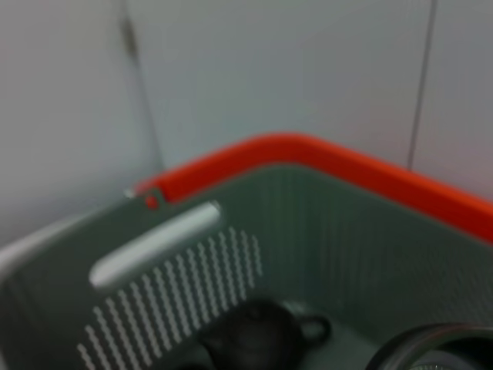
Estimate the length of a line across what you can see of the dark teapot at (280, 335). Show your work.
Real size ≈ 11.7 cm
Endpoints: (202, 335), (329, 335)
Size in pixels = 329 - 202 = 127 px
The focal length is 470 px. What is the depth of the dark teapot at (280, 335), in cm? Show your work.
Distance from the camera = focal length · real size / size in pixels = 470 · 11.7 / 127 = 43.3 cm
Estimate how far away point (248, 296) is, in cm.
44.5
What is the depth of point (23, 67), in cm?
59.9
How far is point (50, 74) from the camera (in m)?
0.619
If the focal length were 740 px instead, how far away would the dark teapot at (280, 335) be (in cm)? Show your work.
Distance from the camera = focal length · real size / size in pixels = 740 · 11.7 / 127 = 68.2 cm
